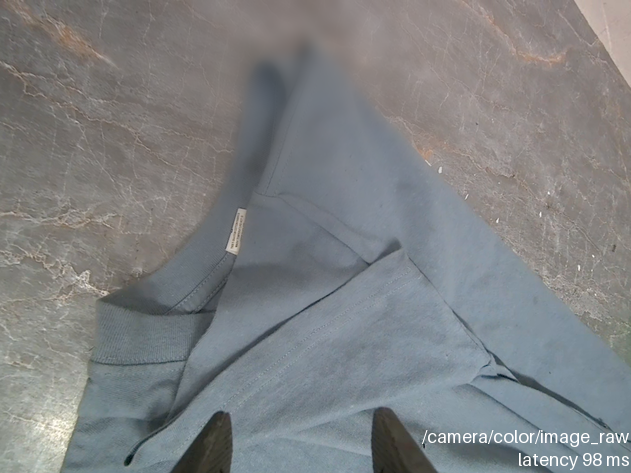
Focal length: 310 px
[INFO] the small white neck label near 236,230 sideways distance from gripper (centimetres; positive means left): 4
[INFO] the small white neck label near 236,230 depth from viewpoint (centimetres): 19
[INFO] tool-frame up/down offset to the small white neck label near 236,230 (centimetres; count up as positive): 2
